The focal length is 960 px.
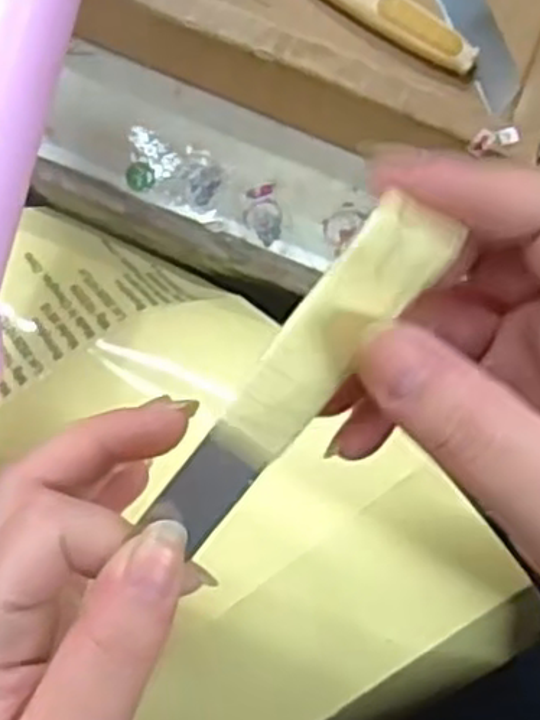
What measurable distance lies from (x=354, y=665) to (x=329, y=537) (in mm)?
46

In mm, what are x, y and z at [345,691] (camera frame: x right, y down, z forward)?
(25, 112, 325)

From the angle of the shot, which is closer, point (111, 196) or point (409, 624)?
point (409, 624)

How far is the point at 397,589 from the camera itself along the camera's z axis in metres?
0.319

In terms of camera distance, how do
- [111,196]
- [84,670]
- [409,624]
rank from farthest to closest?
[111,196] > [409,624] > [84,670]

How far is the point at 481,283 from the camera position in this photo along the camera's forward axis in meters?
0.239

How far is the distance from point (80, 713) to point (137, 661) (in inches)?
0.67

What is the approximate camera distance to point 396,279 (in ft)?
0.710

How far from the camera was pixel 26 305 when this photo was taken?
0.335 metres

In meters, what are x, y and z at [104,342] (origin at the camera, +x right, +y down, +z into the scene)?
(-0.058, -0.006, 0.331)

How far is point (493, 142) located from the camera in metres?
0.313

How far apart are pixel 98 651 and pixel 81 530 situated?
28mm

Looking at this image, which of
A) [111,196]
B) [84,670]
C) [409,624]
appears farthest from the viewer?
[111,196]

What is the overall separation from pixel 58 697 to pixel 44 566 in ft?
0.095

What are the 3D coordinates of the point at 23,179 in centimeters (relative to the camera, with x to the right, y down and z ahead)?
(-7.0, -5.1, 26.6)

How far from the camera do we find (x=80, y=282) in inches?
13.52

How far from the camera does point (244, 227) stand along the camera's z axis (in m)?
0.361

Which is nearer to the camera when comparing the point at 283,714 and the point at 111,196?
the point at 283,714

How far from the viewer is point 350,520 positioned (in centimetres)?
31.6

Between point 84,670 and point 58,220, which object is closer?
point 84,670

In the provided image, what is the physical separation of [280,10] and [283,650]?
0.233 metres

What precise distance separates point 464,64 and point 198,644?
0.229 meters

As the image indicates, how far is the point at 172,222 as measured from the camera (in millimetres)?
363
